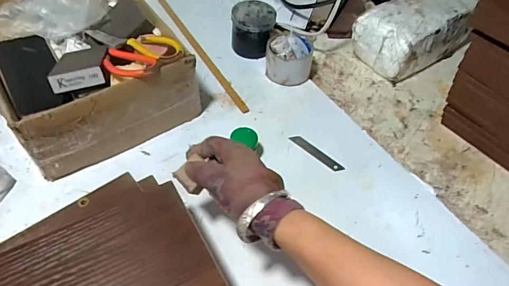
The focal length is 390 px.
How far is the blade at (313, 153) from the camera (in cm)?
60.8
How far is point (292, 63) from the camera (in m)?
0.662
